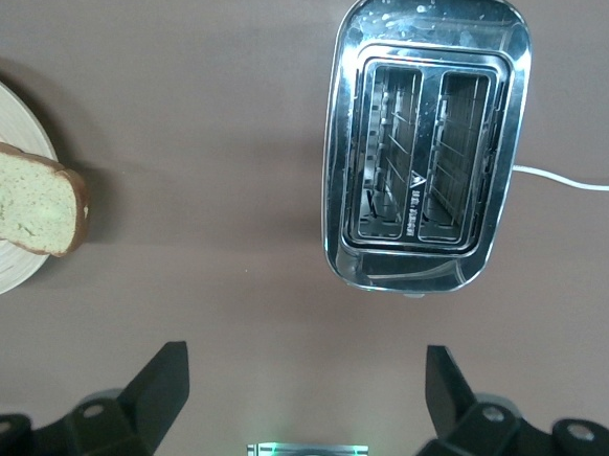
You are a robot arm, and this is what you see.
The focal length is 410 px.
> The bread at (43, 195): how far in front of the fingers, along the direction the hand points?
30.3 cm
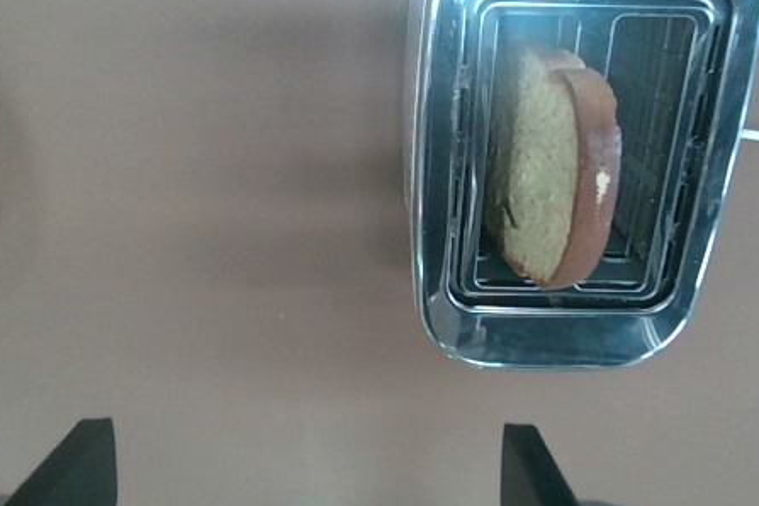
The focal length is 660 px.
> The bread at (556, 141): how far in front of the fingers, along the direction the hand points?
12.3 cm
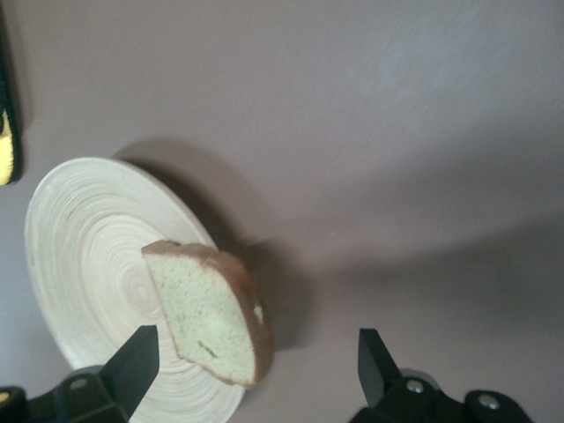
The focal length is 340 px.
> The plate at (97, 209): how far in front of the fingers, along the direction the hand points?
19.0 cm
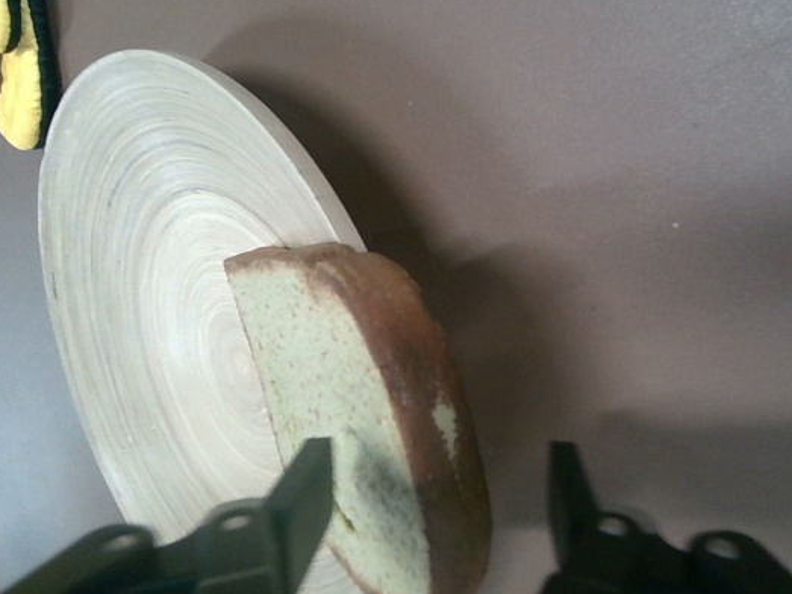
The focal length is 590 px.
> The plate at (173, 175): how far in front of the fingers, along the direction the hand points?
12.1 cm
